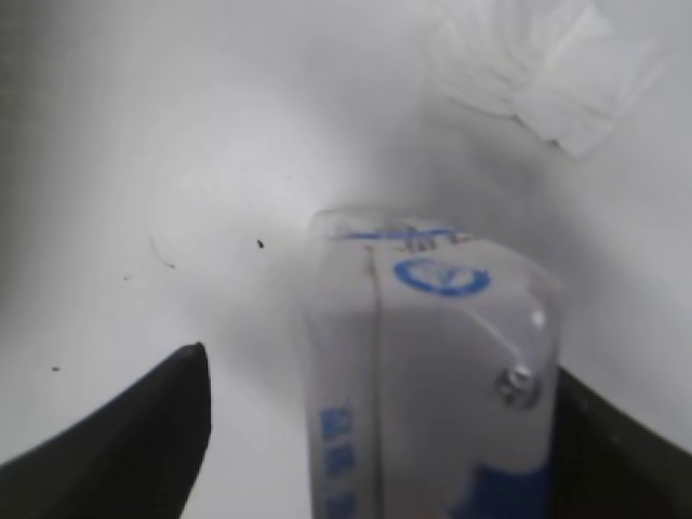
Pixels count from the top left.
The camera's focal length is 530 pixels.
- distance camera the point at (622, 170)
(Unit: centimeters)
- 17.2cm
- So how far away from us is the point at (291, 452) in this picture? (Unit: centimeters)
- 18.5cm
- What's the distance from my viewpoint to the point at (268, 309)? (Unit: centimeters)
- 17.7cm
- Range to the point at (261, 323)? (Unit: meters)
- 0.177m
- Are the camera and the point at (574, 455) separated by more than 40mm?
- Yes
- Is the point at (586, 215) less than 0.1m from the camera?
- No
